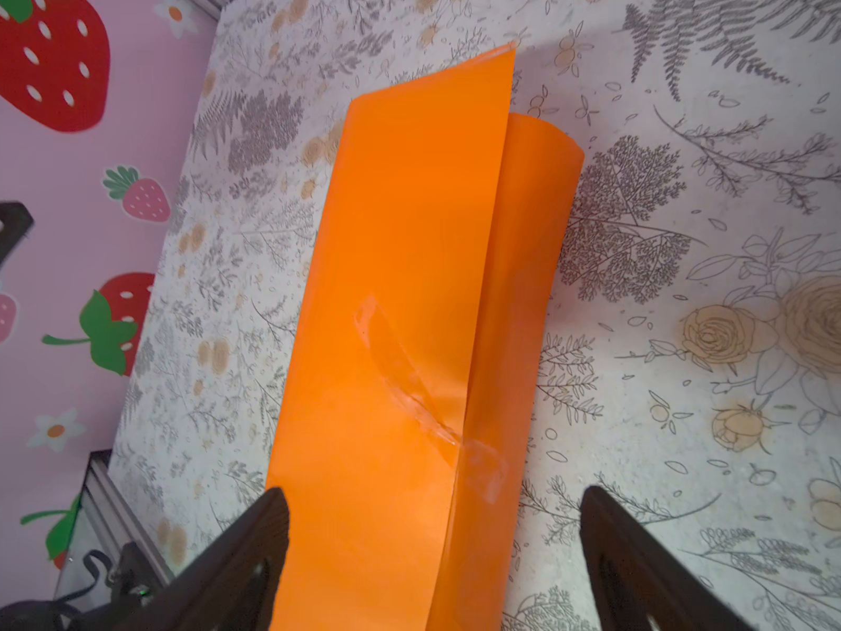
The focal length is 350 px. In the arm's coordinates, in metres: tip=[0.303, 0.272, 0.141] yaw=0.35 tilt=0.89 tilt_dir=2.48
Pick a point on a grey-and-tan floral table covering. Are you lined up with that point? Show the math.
Grey-and-tan floral table covering: pixel (739, 393)
Where the gripper would land if it went straight down: (555, 453)
Error right in the image: about 0.085 m
Error up in the image: about 0.030 m
Image right, in the arm's axes = (cos(yaw), sin(yaw)) = (cos(0.35), sin(0.35)) = (0.939, 0.343)
Image up, in the arm's axes = (-sin(yaw), cos(yaw)) = (-0.343, 0.939)
Move = error right * image right + error up * image up = 0.085 * (0.939, 0.343) + 0.030 * (-0.343, 0.939) = (0.070, 0.057) m
Target = tip + move = (0.303, 0.272) + (0.070, 0.057) = (0.373, 0.329) m
Length of the move = sqrt(0.070^2 + 0.057^2) = 0.090 m
Lined up (within 0.02 m)? 0.090 >= 0.02, so no
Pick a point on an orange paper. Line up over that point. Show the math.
Orange paper: pixel (396, 467)
Where the gripper would land if it went straight down: (555, 453)
Error right in the image: about -0.051 m
Error up in the image: about 0.000 m
Image right, in the arm's axes = (cos(yaw), sin(yaw)) = (cos(0.35), sin(0.35)) = (0.939, 0.343)
Image up, in the arm's axes = (-sin(yaw), cos(yaw)) = (-0.343, 0.939)
Move = error right * image right + error up * image up = -0.051 * (0.939, 0.343) + 0.000 * (-0.343, 0.939) = (-0.048, -0.017) m
Target = tip + move = (0.303, 0.272) + (-0.048, -0.017) = (0.255, 0.255) m
Length of the move = sqrt((-0.048)^2 + (-0.017)^2) = 0.051 m
Lined up to begin with (within 0.02 m)? 0.051 >= 0.02, so no
